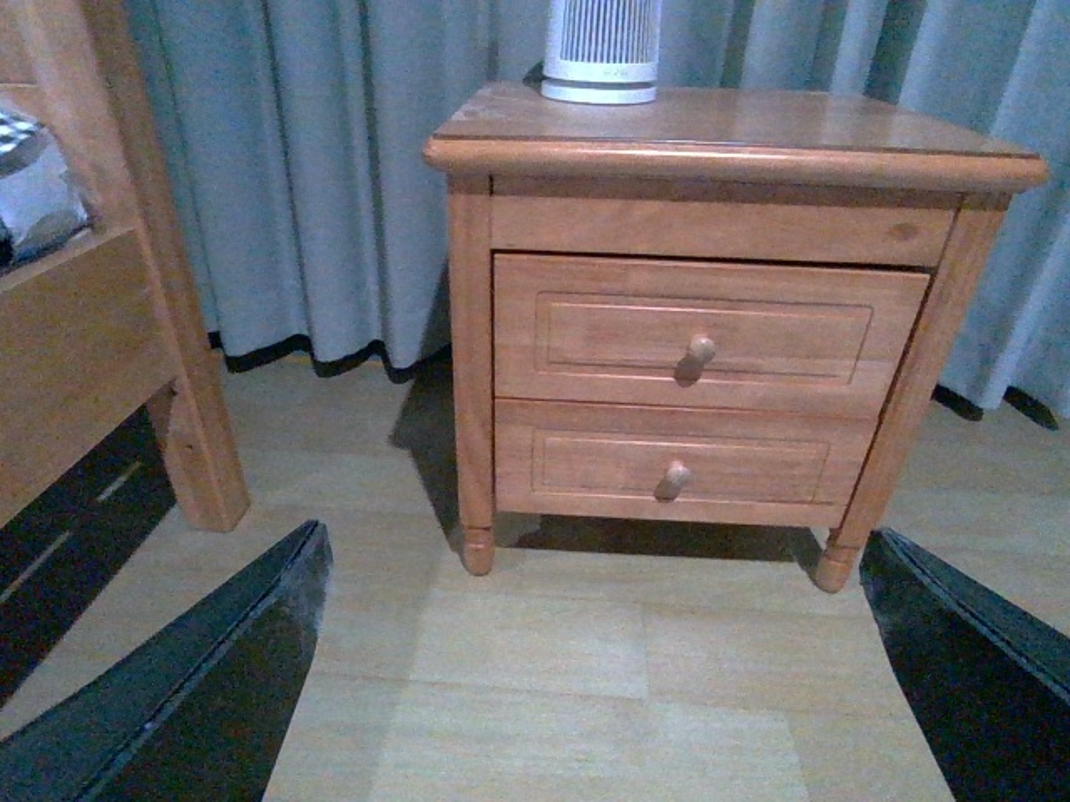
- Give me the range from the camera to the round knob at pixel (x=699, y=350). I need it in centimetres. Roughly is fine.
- 57 centimetres.
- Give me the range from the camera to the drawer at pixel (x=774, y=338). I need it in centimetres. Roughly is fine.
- 57 centimetres.
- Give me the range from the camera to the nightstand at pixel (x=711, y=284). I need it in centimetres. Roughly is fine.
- 55 centimetres.
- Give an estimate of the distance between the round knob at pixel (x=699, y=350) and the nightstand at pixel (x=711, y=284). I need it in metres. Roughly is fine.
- 0.06 metres.
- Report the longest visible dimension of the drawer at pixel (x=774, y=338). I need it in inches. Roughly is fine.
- 14 inches.
